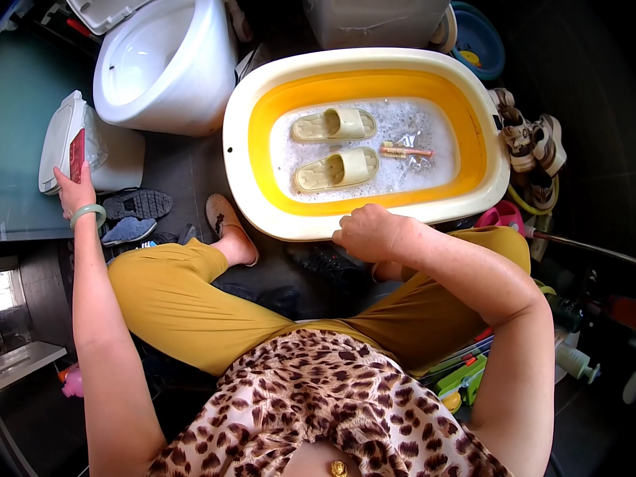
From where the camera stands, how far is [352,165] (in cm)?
62.4

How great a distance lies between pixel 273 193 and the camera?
67.8 cm

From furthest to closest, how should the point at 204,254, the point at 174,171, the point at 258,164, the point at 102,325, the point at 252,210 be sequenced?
the point at 174,171, the point at 258,164, the point at 252,210, the point at 204,254, the point at 102,325

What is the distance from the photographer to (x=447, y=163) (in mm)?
684

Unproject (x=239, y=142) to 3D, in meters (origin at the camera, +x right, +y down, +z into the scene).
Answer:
(-0.189, -0.236, 0.543)

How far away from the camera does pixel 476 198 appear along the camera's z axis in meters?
0.513

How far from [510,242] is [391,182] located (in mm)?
450

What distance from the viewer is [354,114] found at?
25.10 inches

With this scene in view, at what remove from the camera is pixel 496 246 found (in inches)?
11.19

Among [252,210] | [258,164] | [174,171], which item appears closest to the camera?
[252,210]

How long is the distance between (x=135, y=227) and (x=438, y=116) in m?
1.073

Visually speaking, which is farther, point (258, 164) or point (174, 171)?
point (174, 171)

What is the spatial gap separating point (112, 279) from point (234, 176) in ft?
1.168

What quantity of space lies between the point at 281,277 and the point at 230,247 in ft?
0.671

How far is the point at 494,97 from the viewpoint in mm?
508

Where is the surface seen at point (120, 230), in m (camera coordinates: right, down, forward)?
(-0.664, -0.028, 0.626)

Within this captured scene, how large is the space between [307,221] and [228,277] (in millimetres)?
365

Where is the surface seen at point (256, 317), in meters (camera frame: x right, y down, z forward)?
(-0.112, 0.148, 0.428)

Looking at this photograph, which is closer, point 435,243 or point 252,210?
point 435,243

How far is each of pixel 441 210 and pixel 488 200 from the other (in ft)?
0.539

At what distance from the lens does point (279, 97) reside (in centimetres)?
57.9

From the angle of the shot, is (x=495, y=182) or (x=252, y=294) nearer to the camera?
(x=495, y=182)

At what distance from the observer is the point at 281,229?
51.9cm
